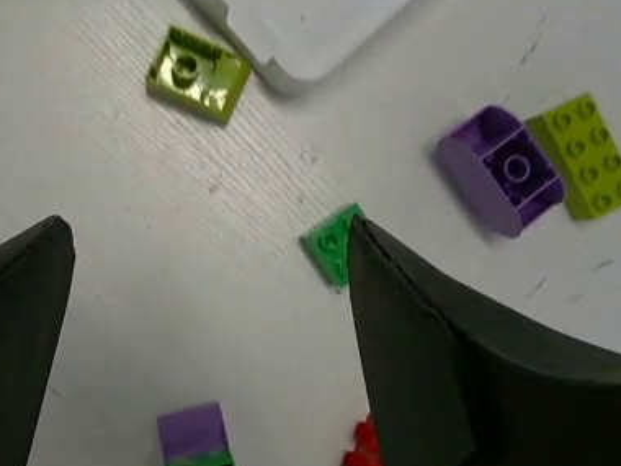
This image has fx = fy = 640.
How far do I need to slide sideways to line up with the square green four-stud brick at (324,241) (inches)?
Maybe 2 in to the right.
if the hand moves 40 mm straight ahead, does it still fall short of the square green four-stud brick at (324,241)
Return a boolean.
true
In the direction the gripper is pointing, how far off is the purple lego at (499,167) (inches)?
Around 5 in to go.
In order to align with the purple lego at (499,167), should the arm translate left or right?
I'm going with right.
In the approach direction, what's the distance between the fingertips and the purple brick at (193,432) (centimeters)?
1 cm.
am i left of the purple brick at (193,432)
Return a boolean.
false
